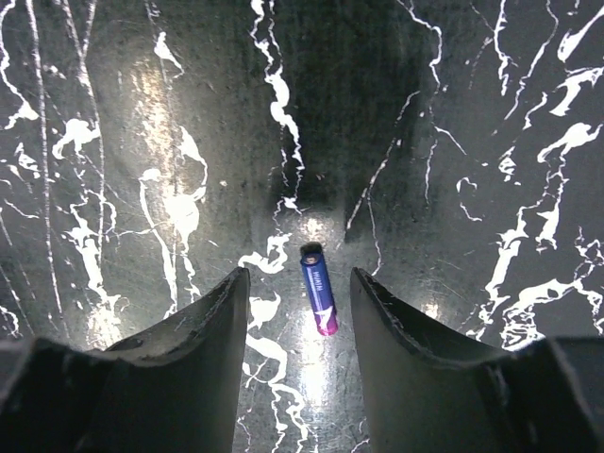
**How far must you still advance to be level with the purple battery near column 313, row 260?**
Roughly 13 mm

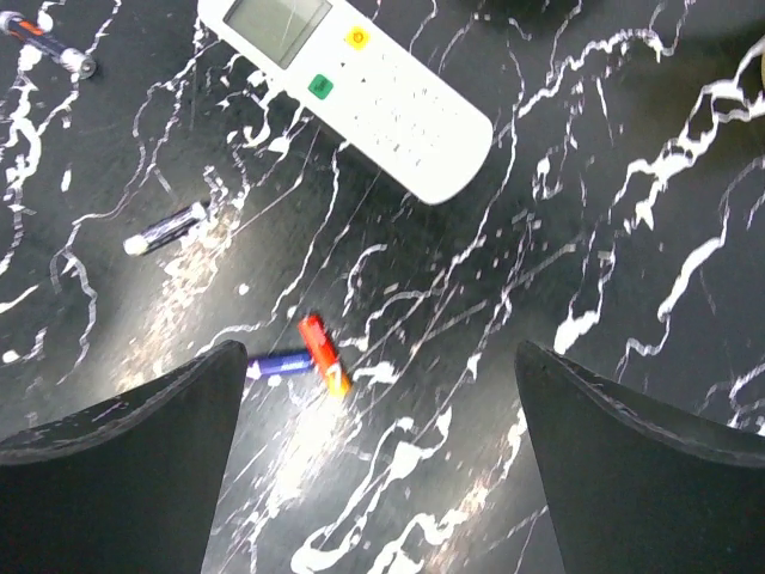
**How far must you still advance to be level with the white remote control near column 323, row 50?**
Roughly 133 mm

